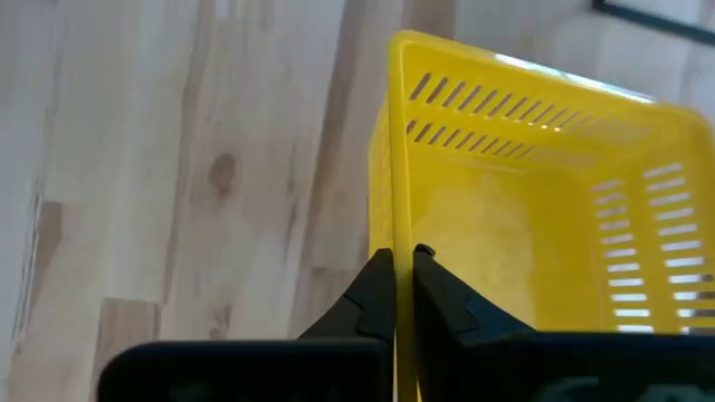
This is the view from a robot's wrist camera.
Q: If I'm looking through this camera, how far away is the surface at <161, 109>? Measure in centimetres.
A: ~24.6 cm
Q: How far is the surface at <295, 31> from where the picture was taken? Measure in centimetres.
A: ~25.8 cm
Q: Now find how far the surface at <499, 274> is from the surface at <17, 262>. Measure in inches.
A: ~12.1 in
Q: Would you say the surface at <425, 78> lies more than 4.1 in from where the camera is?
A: yes
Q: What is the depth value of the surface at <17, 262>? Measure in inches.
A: ~9.4 in
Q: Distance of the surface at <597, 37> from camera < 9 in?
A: no
